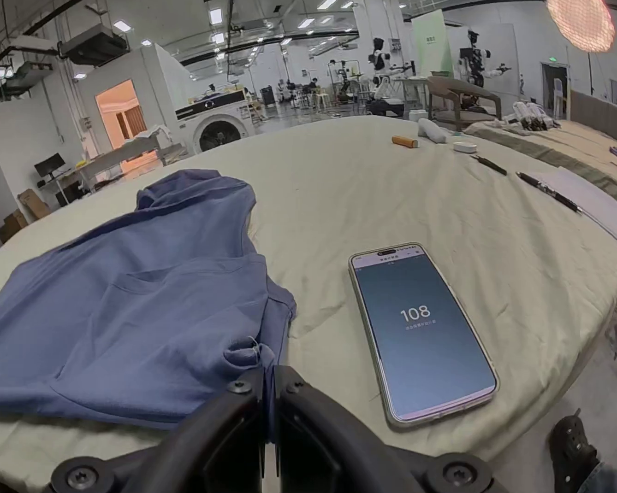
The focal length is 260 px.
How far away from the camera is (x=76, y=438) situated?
112mm

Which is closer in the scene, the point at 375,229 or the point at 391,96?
the point at 375,229

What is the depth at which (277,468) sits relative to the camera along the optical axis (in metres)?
0.085

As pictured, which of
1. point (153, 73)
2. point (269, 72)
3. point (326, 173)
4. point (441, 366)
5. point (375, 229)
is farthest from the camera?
point (269, 72)

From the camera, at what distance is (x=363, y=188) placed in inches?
15.00

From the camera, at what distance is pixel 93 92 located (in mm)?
4375

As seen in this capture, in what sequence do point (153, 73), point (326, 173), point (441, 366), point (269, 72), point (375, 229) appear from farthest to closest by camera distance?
point (269, 72)
point (153, 73)
point (326, 173)
point (375, 229)
point (441, 366)

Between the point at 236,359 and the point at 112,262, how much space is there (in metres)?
0.327

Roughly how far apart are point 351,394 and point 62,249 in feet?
2.041

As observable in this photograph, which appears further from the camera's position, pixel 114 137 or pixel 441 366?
pixel 114 137

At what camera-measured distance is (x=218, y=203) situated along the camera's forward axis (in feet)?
1.292

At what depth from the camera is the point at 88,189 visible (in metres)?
4.587

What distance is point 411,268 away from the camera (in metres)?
0.216

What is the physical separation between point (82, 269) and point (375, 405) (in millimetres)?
451

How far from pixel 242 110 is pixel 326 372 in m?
2.176

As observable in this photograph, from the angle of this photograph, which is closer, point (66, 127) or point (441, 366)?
point (441, 366)

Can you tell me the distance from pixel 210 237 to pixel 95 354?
18.9cm

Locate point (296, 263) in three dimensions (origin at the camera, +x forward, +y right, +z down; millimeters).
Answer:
(259, -11, 17)

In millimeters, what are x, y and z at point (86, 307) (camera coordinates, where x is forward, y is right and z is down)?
(242, -275, 76)

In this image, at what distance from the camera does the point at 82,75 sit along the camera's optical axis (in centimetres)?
399.6

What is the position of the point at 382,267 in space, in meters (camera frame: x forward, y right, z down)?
(0.223, 0.064, 0.017)

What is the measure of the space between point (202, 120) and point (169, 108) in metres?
5.145

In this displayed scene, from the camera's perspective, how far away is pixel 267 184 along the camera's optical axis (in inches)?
18.35
